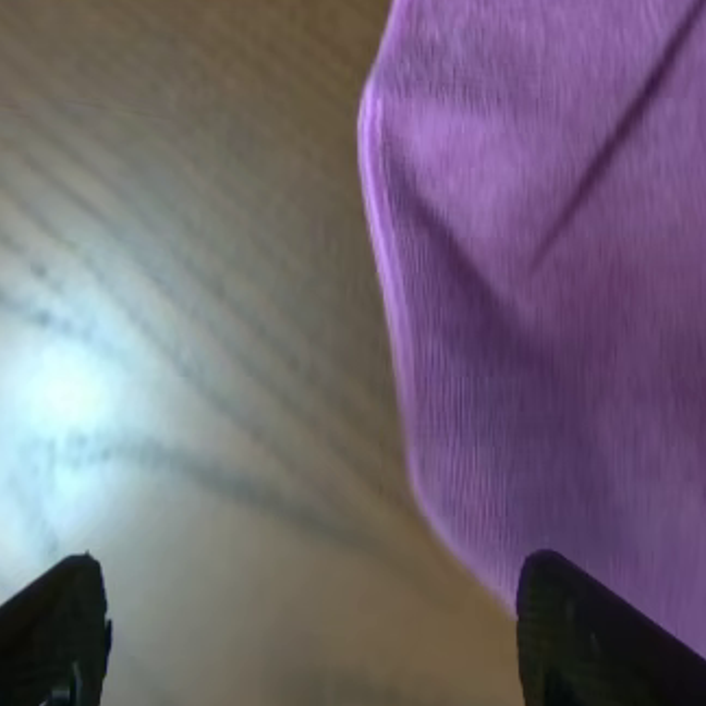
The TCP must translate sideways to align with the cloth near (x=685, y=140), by 3 inches right.
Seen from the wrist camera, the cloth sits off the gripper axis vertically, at 2 inches up.
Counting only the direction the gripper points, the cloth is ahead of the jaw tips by 4 inches.
